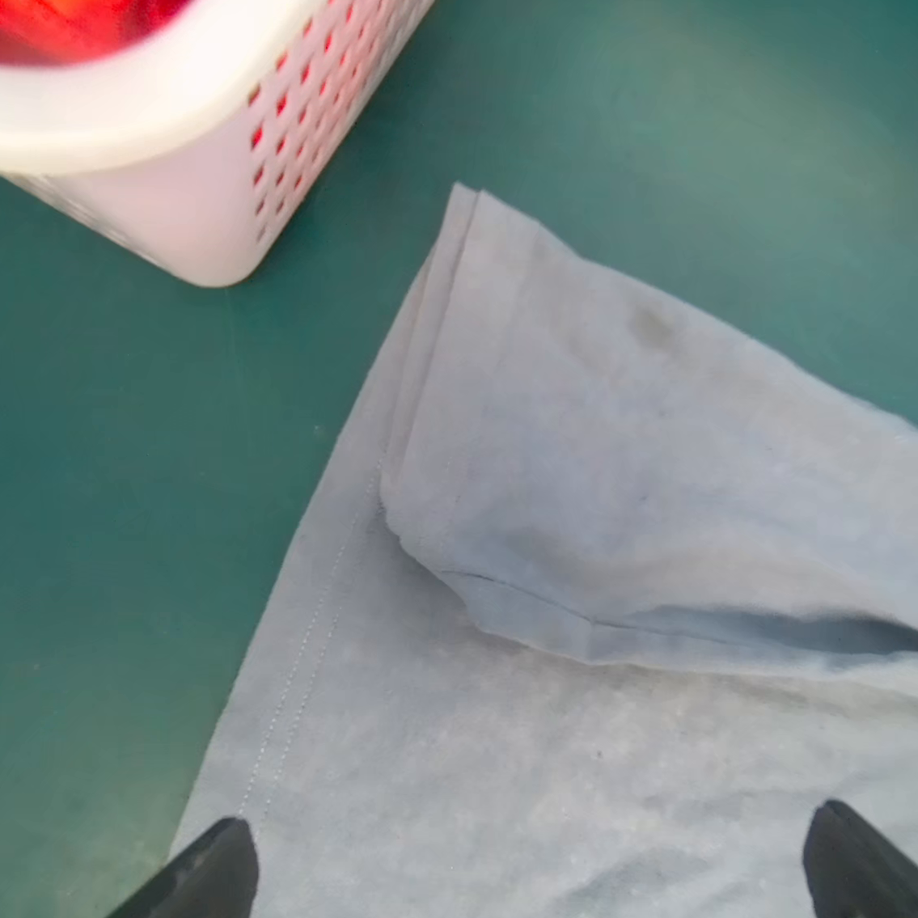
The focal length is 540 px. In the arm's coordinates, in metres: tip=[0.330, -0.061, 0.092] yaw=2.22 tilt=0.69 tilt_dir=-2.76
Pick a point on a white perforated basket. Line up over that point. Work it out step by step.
White perforated basket: at (173, 141)
Going straight down, the gripper lands at: (465, 722)
Gap right in the image ≈ -0.063 m
Gap up in the image ≈ 0.108 m
Image right, in the arm's axes = (cos(yaw), sin(yaw)) = (cos(2.22), sin(2.22)) = (-0.605, 0.797)
Image up, in the arm's axes = (-sin(yaw), cos(yaw)) = (-0.797, -0.605)
Move = gap right · image right + gap up · image up = -0.063 · (-0.605, 0.797) + 0.108 · (-0.797, -0.605) = (-0.048, -0.116) m
Target = tip + move = (0.330, -0.061) + (-0.048, -0.116) = (0.282, -0.177) m
Length of the move = √((-0.048)² + (-0.116)²) = 0.126 m
Lined up before moving (within 0.02 m)? 0.126 ≥ 0.02, so no
